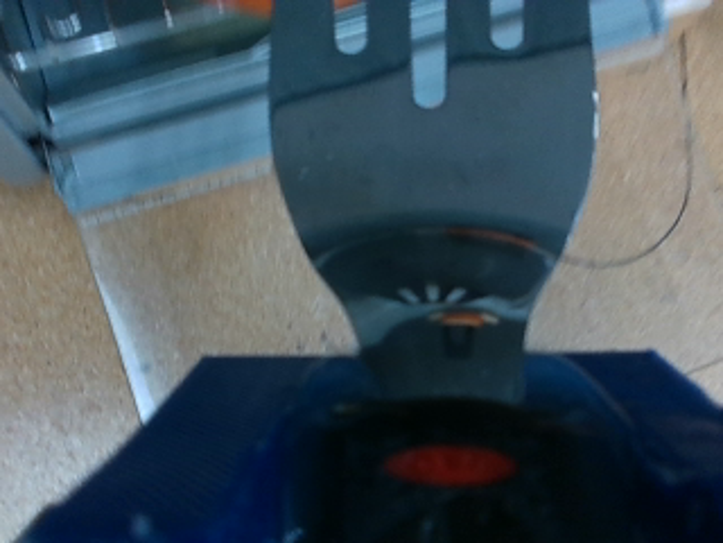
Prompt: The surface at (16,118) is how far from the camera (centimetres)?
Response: Roughly 24.7 centimetres from the viewpoint.

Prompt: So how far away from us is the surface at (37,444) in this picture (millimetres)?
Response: 330 millimetres from the camera.

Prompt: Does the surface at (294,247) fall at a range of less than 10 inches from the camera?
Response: nope

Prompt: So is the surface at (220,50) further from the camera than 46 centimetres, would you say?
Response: nope

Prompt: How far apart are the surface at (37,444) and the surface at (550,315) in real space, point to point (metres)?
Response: They're about 0.264 metres apart.

